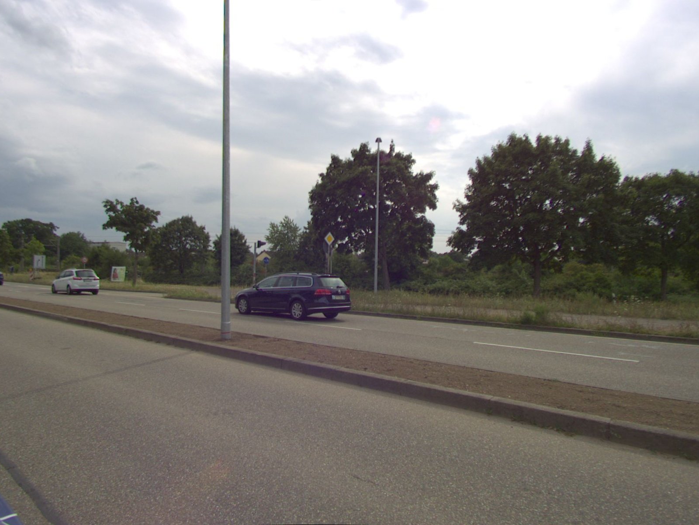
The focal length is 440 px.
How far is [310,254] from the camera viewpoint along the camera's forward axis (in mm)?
68917

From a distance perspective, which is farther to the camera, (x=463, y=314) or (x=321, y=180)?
(x=321, y=180)

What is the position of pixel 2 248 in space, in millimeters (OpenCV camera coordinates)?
(-48704, -1937, 57894)

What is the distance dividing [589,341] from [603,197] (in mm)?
25017

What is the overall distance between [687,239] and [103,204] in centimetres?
4914

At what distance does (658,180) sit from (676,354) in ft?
105

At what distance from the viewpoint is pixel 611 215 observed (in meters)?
30.9

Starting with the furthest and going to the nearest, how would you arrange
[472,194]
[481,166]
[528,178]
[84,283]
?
[472,194] > [481,166] > [528,178] > [84,283]

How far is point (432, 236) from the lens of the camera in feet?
105

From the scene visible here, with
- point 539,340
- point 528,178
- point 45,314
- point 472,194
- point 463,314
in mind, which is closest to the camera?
point 539,340

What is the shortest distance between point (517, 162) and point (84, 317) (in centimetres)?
2947

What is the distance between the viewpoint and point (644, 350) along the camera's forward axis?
8788mm

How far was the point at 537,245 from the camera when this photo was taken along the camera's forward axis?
34.7m

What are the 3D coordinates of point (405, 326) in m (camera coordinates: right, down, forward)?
(1.49, 1.67, 11.86)

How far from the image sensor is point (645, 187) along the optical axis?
116ft

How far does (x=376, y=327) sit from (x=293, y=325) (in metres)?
2.23

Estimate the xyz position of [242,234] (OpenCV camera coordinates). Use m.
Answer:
(-18.93, -4.84, 76.11)

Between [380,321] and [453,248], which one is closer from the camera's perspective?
[380,321]

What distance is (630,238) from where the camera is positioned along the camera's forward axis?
110 feet

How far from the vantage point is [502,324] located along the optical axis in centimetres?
1343

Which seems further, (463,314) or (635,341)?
(463,314)

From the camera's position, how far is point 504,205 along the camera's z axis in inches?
1271

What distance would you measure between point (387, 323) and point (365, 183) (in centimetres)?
1994
